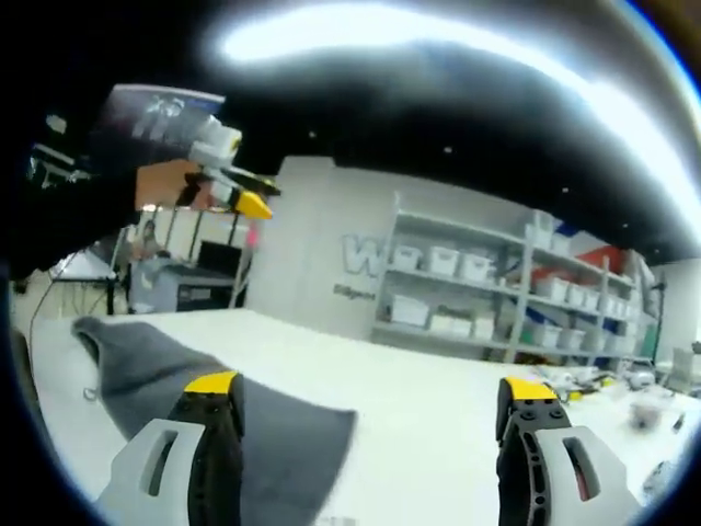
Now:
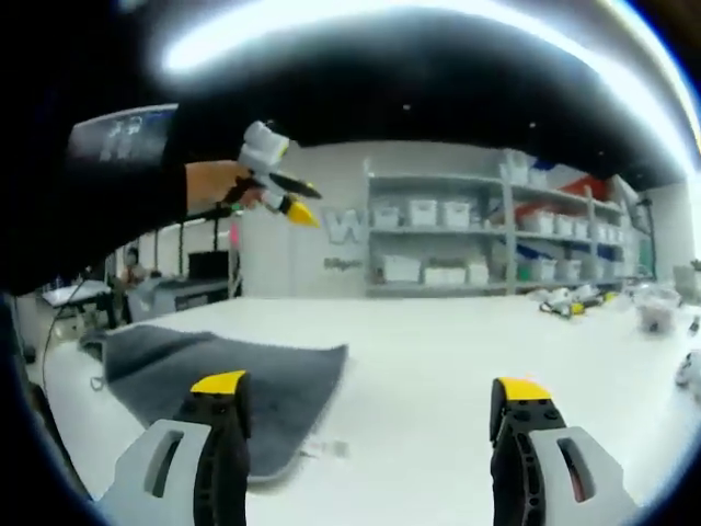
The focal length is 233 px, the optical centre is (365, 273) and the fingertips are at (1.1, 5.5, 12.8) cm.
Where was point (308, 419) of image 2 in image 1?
[318, 491]
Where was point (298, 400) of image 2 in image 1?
[308, 469]
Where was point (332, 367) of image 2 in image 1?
[340, 434]
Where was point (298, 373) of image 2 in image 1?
[306, 435]
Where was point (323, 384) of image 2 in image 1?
[332, 453]
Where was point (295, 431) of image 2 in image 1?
[306, 503]
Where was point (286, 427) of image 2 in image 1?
[297, 498]
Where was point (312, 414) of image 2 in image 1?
[322, 487]
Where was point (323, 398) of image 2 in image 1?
[332, 471]
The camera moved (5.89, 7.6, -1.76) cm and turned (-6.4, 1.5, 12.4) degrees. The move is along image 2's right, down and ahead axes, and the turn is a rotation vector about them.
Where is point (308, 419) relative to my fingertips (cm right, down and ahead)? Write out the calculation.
Match in image 1: (318, 491)
Lens distortion: too large to triangulate
Depth ≈ 21.8 cm
Right of the camera ≈ -6.4 cm
Down from the camera ≈ 16.2 cm
From the fingertips = (right, down, depth) - fingertips = (-6.4, 16.2, 21.8) - (1.1, 5.5, 12.8) = (-7.5, 10.7, 9.0) cm
Is that point where the fingertips would close? no
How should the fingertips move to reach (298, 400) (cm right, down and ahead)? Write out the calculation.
Match in image 1: (308, 469)
Lens distortion: too large to triangulate
Depth ≈ 25.8 cm
Right of the camera ≈ -8.6 cm
Down from the camera ≈ 16.2 cm
From the fingertips = (right, down, depth) - fingertips = (-8.6, 16.2, 25.8) - (1.1, 5.5, 12.8) = (-9.7, 10.7, 13.0) cm
Is that point where the fingertips would close? no
